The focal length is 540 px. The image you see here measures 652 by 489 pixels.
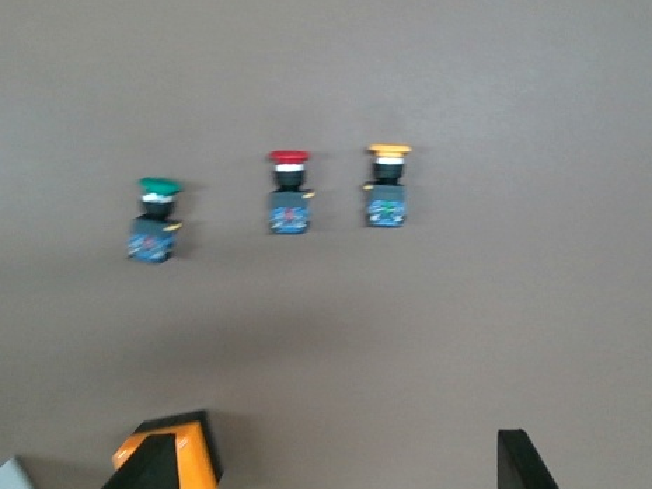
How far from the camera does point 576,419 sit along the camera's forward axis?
564 millimetres

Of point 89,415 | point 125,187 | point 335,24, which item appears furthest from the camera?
point 89,415

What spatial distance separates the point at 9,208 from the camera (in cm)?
56.6

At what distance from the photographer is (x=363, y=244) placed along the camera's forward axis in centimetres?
54.9

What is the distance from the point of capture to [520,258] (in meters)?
0.541

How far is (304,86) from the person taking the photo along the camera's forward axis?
0.529 meters

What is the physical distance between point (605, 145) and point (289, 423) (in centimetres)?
43.5

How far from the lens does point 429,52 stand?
0.516m

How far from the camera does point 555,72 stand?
1.674 feet

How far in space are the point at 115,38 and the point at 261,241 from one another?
0.238 metres

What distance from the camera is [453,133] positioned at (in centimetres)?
52.7

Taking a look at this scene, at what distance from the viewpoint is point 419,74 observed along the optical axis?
0.520 m

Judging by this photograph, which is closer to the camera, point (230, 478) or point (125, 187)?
point (125, 187)

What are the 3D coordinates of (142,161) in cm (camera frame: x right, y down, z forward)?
(-18.0, -8.2, 55.0)

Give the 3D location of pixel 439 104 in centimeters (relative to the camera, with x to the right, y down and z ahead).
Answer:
(11.1, -13.7, 52.3)

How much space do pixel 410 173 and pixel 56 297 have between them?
0.382 m

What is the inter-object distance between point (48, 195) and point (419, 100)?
0.380 m

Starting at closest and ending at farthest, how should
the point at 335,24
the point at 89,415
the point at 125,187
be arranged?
the point at 335,24 → the point at 125,187 → the point at 89,415

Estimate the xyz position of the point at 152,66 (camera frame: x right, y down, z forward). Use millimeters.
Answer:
(-166, -171, 535)

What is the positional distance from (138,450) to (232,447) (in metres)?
0.481

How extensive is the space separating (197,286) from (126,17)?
268 mm

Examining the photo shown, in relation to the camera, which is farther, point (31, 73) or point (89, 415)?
point (89, 415)

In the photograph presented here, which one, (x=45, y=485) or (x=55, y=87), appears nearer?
(x=55, y=87)
